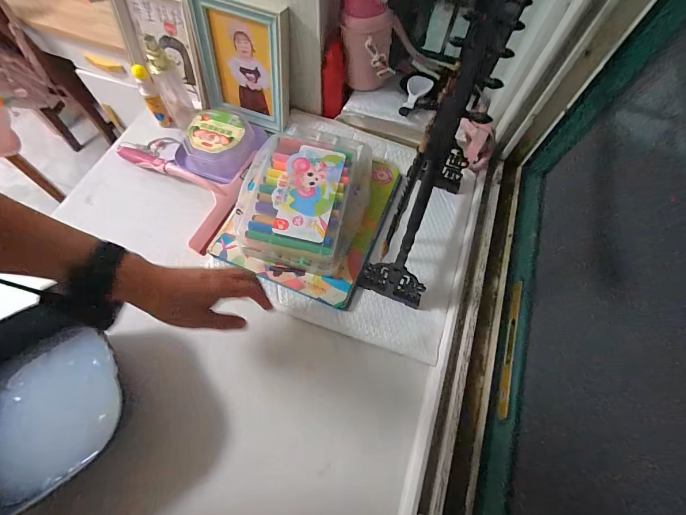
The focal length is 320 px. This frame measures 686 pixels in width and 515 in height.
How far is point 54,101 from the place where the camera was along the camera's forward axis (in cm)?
146.0

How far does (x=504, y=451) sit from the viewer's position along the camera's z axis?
0.379 meters

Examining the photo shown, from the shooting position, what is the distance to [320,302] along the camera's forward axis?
19.48 inches

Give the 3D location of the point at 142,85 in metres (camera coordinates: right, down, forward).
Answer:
(-0.354, -0.303, 0.566)

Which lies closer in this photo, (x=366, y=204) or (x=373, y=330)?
(x=373, y=330)

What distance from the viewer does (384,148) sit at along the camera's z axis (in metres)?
0.632

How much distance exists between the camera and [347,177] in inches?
20.36

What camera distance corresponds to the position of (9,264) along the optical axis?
0.950ft

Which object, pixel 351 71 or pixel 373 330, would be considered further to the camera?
pixel 351 71

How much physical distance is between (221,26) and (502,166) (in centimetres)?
55.0

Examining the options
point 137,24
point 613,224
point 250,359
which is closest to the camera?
point 613,224

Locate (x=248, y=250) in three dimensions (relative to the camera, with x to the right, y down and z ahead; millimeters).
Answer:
(-149, -11, 504)

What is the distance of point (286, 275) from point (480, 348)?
12.54 inches

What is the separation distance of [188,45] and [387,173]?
422 millimetres

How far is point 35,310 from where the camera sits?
43.4cm

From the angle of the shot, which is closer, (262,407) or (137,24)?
(262,407)

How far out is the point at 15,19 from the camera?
112.2 cm

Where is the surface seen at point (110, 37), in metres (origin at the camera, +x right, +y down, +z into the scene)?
(-0.787, -0.744, 1.084)

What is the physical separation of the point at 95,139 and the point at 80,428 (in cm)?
201.6

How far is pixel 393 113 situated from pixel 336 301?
0.358 meters

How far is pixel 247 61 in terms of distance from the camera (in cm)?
56.1

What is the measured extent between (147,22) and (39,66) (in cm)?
116.4

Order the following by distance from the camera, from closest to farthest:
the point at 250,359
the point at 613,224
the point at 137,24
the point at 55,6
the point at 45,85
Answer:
the point at 613,224
the point at 250,359
the point at 137,24
the point at 55,6
the point at 45,85
